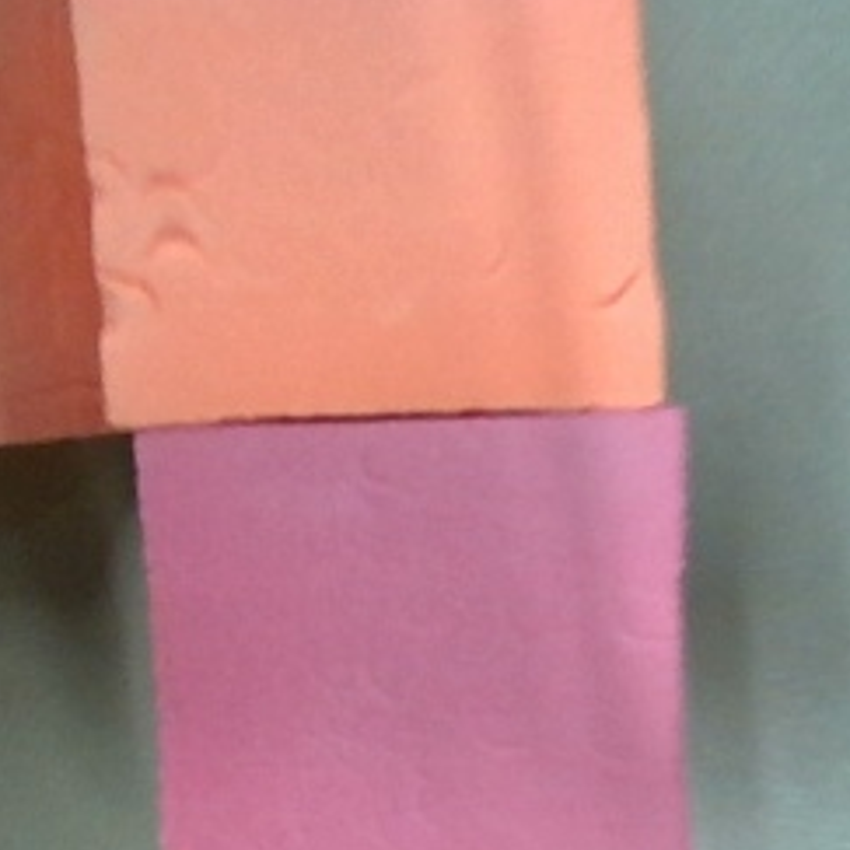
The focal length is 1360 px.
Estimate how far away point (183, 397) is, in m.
0.14
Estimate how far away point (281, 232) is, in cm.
13.9
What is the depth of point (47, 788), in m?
0.21
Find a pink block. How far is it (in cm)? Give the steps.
Location: (411, 617)
Edges: (160, 697), (681, 679)
Span in the image = √((681 - 160)² + (697 - 679)²) = 521 px
True span ≈ 5.5 cm
Distance from the camera = focal length · true span / span in the image = 1360 · 5.5 / 521 = 14.4 cm
